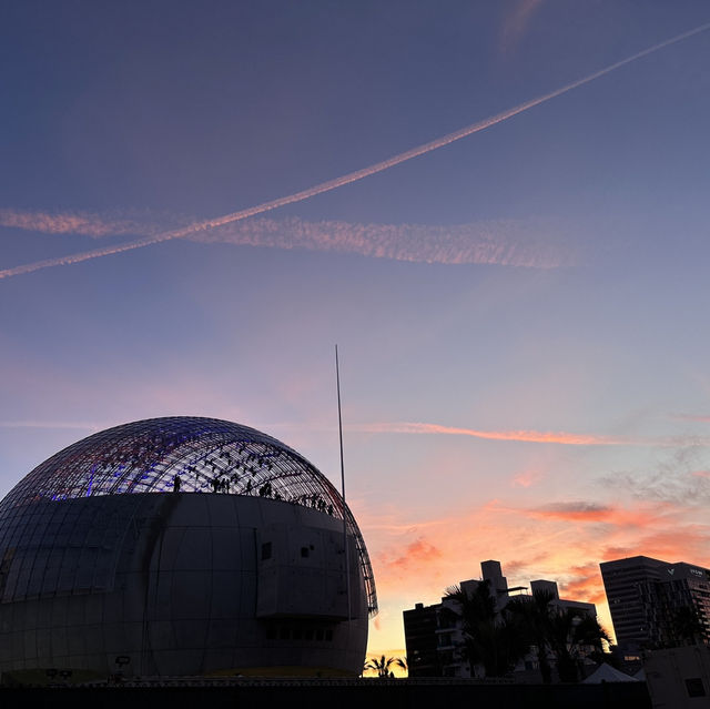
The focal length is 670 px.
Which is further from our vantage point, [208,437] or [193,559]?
[208,437]

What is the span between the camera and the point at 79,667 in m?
42.7

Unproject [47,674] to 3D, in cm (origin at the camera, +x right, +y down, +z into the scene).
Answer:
(-1948, 2022, 4212)

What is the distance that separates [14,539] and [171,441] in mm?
12731

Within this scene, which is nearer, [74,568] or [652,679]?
[652,679]

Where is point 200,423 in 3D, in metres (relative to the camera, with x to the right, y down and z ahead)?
(-13.31, 5.92, 57.25)

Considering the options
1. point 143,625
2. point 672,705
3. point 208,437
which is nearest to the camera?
point 672,705

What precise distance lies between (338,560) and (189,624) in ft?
36.0

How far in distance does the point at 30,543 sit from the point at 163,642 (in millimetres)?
12209

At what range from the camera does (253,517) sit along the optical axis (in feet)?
159

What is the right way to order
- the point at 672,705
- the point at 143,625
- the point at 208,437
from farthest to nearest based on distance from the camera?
the point at 208,437 > the point at 143,625 > the point at 672,705

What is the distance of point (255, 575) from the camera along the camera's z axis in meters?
45.9

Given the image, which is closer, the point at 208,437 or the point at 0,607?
the point at 0,607

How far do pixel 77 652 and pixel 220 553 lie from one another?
35.2 ft

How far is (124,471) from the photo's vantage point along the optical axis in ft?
163

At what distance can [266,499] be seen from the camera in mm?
50750

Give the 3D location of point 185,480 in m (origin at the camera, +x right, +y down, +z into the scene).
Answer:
(-12.56, 9.39, 49.41)

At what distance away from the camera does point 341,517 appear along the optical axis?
190 feet

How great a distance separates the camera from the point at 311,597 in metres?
45.2

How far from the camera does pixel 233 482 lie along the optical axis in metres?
50.8

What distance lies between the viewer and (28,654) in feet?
145

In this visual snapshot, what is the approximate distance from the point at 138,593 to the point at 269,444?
57.1ft

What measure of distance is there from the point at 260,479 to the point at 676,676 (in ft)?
101
